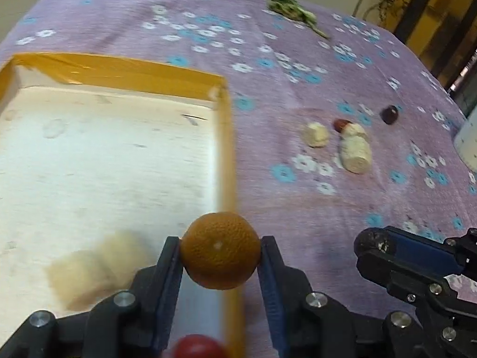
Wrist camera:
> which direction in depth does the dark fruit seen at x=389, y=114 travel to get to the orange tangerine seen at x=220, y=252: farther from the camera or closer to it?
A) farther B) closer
B
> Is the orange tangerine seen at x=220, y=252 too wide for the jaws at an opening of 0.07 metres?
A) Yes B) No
B
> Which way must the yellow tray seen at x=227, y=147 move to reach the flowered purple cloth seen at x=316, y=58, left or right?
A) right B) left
A
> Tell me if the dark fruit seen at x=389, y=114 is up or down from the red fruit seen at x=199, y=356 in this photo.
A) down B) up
B
